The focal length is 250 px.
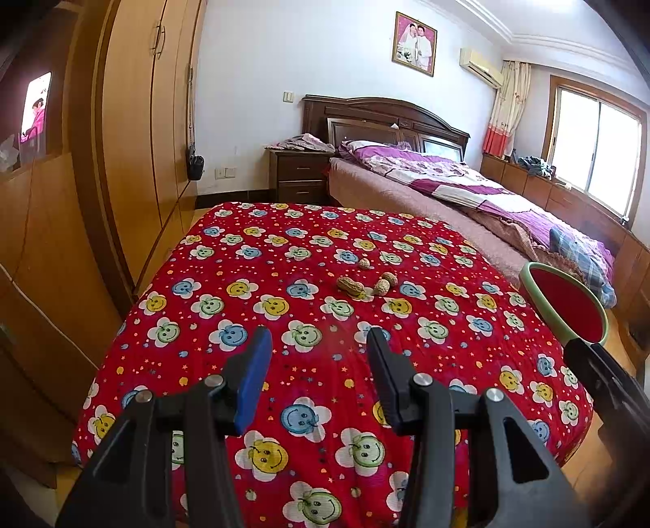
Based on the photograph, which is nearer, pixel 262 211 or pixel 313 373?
pixel 313 373

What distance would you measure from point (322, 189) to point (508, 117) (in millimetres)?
2934

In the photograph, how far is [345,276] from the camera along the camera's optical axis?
336mm

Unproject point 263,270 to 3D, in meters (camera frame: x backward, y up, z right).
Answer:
(-0.328, -0.002, -0.078)

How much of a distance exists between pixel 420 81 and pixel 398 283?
8.911ft

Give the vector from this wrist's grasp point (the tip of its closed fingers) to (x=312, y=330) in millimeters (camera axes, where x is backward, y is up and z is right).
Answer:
(-115, -27, -10)

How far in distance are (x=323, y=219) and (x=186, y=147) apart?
140.5 centimetres

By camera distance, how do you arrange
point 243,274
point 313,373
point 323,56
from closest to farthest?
point 313,373
point 243,274
point 323,56

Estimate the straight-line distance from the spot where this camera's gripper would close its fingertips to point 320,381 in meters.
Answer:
0.090

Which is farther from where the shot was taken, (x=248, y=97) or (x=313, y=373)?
(x=248, y=97)

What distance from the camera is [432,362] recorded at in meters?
0.217

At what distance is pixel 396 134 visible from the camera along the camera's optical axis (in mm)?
2099

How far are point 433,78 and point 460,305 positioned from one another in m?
2.874

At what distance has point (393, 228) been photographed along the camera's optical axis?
1.597 feet

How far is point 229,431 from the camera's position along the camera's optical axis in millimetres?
61

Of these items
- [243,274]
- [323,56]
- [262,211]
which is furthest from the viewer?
[323,56]

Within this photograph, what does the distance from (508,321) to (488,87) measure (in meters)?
3.724

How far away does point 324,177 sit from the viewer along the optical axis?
1.862 metres

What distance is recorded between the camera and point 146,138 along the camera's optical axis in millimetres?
601

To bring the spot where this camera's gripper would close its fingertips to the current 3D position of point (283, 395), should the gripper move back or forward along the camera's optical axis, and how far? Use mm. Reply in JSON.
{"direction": "forward", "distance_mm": 52}

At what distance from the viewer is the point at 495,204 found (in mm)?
905

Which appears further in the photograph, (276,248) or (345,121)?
(345,121)

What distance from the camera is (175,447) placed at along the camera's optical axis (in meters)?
0.123

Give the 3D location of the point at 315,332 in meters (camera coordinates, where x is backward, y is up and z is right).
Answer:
(-0.244, -0.064, -0.007)

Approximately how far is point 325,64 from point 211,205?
160.6cm

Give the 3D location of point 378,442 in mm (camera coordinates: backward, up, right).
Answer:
(-149, -129, 41)

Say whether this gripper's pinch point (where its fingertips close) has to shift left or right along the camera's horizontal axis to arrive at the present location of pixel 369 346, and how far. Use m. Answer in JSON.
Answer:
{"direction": "right", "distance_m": 0.022}
